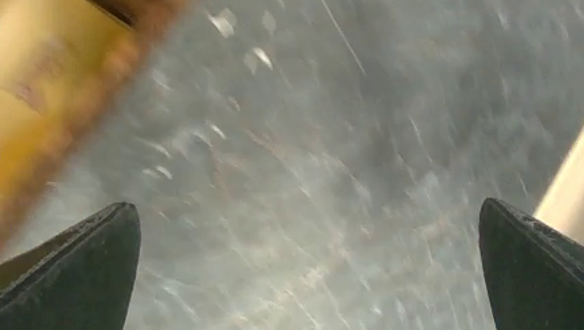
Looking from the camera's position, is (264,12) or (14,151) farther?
(264,12)

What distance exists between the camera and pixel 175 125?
273 mm

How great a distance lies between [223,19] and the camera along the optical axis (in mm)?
279

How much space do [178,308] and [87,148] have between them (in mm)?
84

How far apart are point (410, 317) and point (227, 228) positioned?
0.110m

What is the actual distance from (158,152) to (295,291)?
0.094 m

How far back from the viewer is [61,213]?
0.259 meters

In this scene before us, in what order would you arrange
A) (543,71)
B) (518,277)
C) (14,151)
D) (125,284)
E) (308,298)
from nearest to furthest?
1. (518,277)
2. (125,284)
3. (14,151)
4. (308,298)
5. (543,71)

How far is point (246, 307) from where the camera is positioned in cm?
28.4

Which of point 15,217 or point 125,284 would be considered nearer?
point 125,284

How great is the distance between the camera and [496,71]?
1.068 ft

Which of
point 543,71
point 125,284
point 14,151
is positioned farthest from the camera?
point 543,71

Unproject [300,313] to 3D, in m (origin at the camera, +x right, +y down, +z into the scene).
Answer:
(0.004, 0.073, 0.292)

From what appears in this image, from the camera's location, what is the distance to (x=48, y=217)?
0.844ft

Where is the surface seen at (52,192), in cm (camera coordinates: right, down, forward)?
(-10.3, 1.2, 25.8)

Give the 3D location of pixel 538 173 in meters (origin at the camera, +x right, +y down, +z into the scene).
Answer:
(0.143, 0.005, 0.335)

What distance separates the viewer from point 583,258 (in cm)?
10.2

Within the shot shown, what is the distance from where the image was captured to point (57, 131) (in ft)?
0.806

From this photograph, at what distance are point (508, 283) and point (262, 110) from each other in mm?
179

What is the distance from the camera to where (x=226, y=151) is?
28.0 centimetres

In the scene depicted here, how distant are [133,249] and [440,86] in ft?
0.706

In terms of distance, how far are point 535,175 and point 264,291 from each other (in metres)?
0.171

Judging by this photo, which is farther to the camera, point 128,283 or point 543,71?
point 543,71
